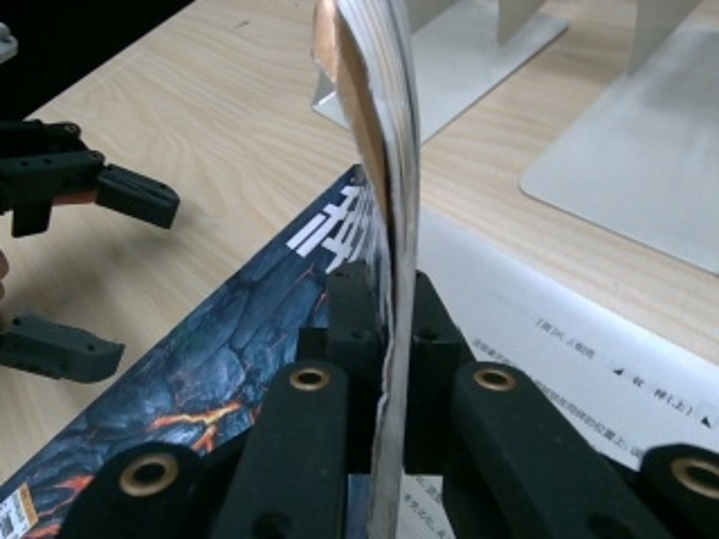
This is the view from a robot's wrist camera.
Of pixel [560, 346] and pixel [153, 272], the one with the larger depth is pixel [153, 272].
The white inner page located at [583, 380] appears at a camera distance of 17 cm.
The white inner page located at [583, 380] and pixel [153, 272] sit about 21 cm from each other.
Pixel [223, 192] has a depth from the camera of 28 cm.
